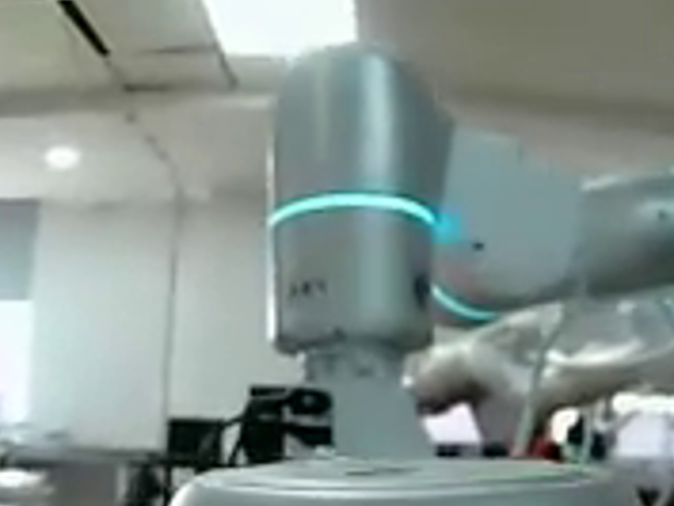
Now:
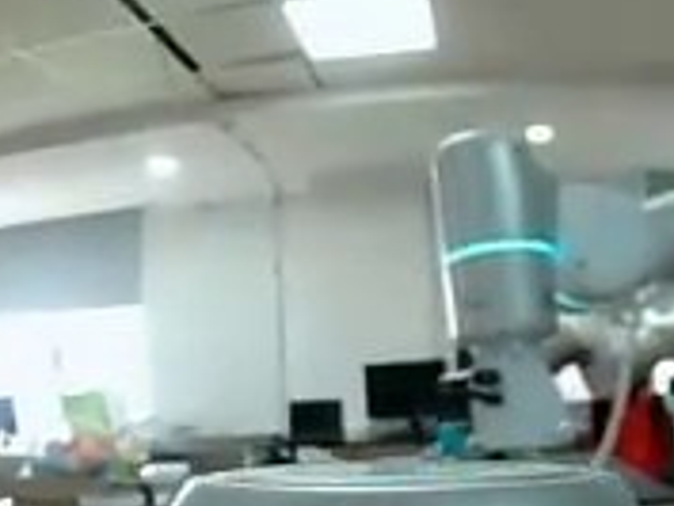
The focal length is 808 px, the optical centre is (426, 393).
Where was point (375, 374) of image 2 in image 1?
[258, 397]
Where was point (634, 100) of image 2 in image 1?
[560, 133]
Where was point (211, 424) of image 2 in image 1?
[87, 433]
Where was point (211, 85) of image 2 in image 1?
[119, 73]
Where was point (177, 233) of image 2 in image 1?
[72, 230]
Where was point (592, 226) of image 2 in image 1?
[497, 199]
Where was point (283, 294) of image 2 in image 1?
[174, 304]
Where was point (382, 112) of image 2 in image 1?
hidden
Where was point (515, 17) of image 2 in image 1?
[446, 29]
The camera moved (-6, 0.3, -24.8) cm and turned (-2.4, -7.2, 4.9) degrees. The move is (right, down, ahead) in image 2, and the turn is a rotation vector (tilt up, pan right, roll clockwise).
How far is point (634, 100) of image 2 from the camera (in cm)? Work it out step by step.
Match in image 1: (560, 133)
Lens distortion: too large to triangulate
Depth by eye ≈ 405.7 cm
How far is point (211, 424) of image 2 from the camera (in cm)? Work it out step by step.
Match in image 1: (87, 433)
Lens distortion: too large to triangulate
Depth by eye ≈ 496.7 cm
